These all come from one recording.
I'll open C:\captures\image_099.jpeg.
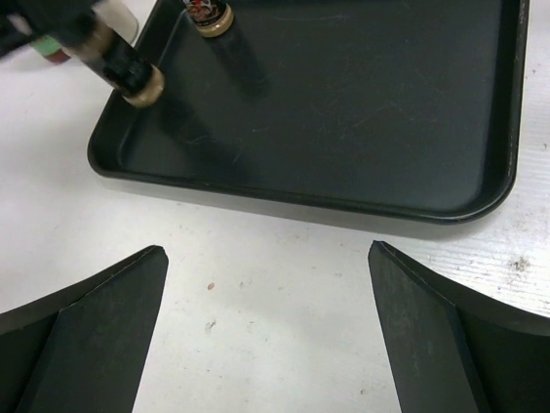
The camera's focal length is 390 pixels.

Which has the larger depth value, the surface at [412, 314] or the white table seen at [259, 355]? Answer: the white table seen at [259, 355]
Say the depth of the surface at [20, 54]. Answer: 510mm
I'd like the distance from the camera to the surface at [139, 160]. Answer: 355mm
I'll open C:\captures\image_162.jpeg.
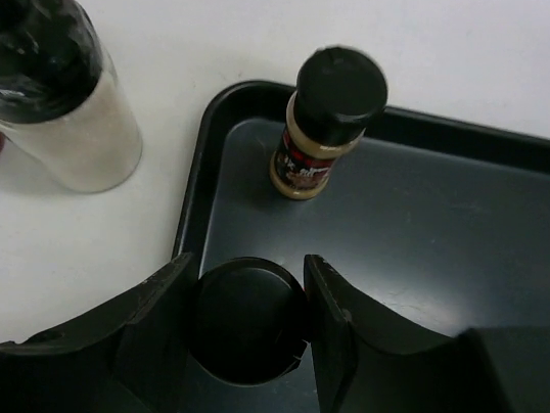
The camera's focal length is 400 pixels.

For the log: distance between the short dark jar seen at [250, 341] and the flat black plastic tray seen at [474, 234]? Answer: 214mm
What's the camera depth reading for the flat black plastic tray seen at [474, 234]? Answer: 281mm
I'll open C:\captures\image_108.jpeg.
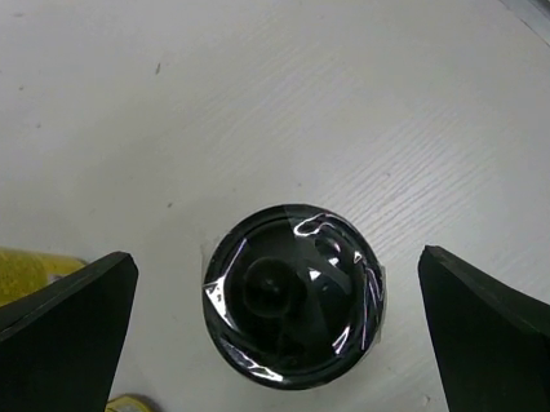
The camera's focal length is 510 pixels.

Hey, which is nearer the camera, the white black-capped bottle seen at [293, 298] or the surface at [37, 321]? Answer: the surface at [37, 321]
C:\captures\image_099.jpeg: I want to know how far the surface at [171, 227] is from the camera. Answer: 313mm
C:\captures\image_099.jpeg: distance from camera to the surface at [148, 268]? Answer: 128mm
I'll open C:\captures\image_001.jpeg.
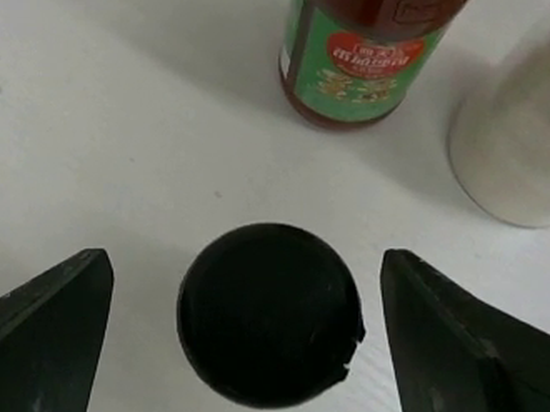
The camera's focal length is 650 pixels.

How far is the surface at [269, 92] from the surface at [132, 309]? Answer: 102mm
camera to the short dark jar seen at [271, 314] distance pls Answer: 142mm
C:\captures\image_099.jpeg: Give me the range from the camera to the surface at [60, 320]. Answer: 79mm
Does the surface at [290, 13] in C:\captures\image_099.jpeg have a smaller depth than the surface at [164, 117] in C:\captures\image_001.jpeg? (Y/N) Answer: N
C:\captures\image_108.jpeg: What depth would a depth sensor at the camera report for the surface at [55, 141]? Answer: 326mm
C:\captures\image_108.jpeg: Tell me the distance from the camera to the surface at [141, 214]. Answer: 305mm
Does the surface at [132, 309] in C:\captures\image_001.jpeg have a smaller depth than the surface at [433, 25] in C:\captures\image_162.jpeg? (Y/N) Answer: Y
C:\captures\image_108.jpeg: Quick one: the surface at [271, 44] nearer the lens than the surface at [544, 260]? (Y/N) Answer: N
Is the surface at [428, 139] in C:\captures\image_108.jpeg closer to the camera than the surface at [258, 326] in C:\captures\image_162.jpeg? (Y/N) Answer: N
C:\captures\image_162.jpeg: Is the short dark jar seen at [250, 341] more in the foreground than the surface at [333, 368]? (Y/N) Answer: N
